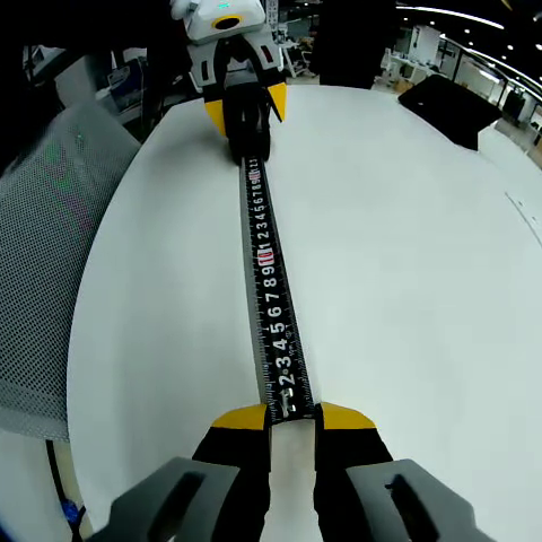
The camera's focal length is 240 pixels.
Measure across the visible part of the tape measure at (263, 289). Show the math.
True size ≈ 2.7 cm
Endpoints: (248, 293), (289, 284)
Size in the image = √((289 - 248)² + (293 - 284)²) = 42 px
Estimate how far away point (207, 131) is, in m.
0.278
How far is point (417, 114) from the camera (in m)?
0.346
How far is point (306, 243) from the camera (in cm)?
17.9
